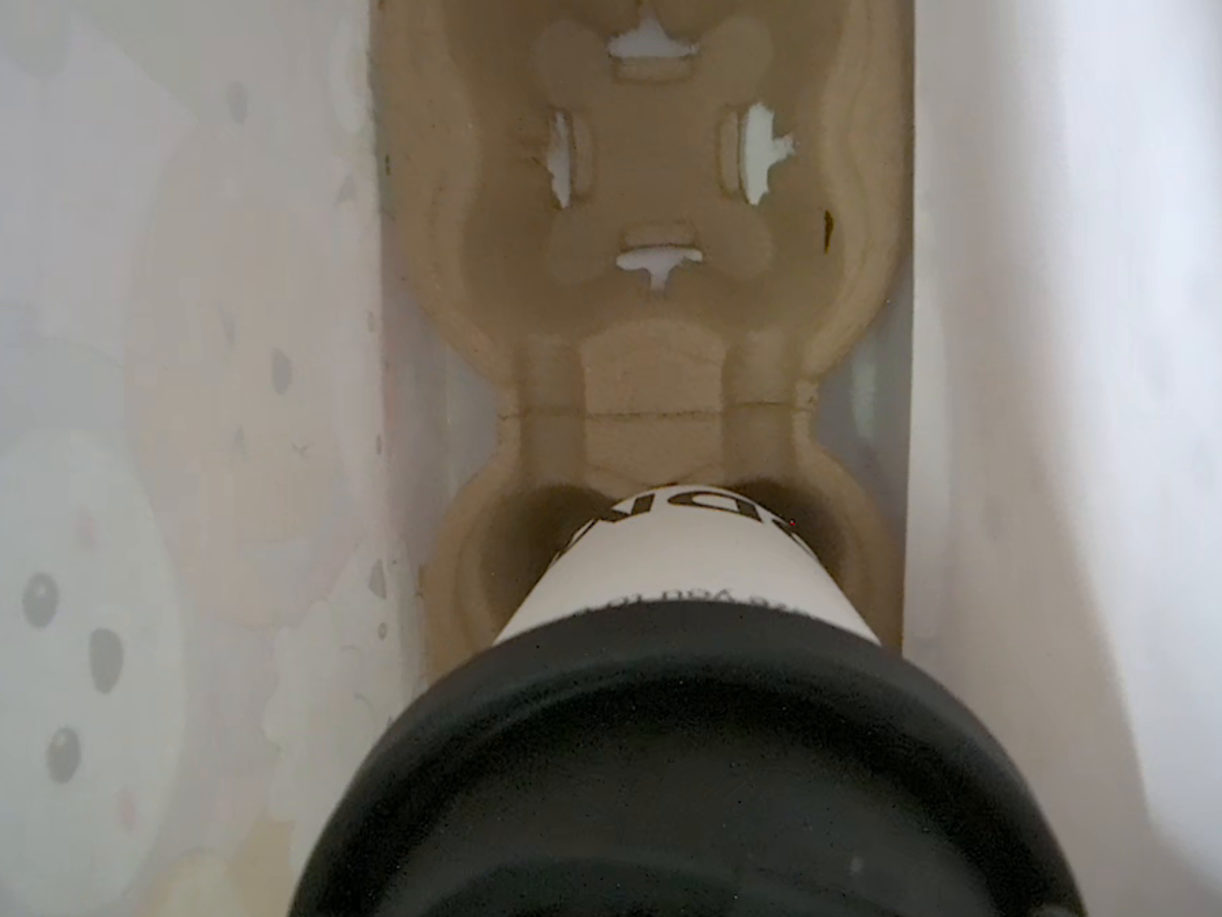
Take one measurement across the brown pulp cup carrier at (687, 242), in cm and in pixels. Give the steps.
Real size ≈ 10.2 cm
Opposite edges: (404, 257), (903, 232)
Size in the image = √((903 − 404)² + (257 − 232)²) = 500 px
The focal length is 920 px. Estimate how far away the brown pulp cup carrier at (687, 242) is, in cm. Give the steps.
Depth = focal length × real size ÷ size in the image = 920 × 10.2 ÷ 500 = 18.8 cm
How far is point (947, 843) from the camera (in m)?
0.09
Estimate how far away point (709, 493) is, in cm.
18.9
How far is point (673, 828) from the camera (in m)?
0.08
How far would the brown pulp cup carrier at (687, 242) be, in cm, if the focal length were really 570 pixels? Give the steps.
Depth = focal length × real size ÷ size in the image = 570 × 10.2 ÷ 500 = 11.6 cm
